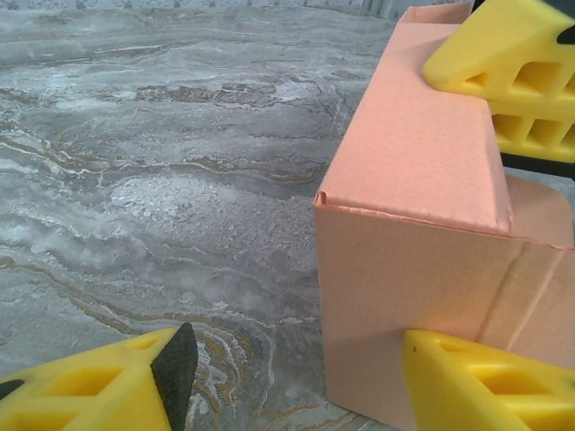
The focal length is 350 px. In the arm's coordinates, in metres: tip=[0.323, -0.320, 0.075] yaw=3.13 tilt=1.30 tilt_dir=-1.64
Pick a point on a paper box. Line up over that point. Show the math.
Paper box: at (436, 241)
Going straight down, the gripper lands at: (267, 421)
Offset right in the picture ~ 0.022 m
Offset up in the picture ~ 0.005 m
Picture right, in the arm's axes = (cos(yaw), sin(yaw)) = (cos(3.13), sin(3.13)) = (-1.000, 0.012)
Picture up, in the arm's axes = (-sin(yaw), cos(yaw)) = (-0.012, -1.000)
Move = offset right * picture right + offset up * picture up = 0.022 * (-1.000, 0.012) + 0.005 * (-0.012, -1.000) = (-0.022, -0.005) m
Target = tip + move = (0.323, -0.320) + (-0.022, -0.005) = (0.301, -0.325) m
Length of the move = sqrt((-0.022)**2 + (-0.005)**2) = 0.023 m
Lined up already (within 0.02 m)? 0.023 >= 0.02, so no
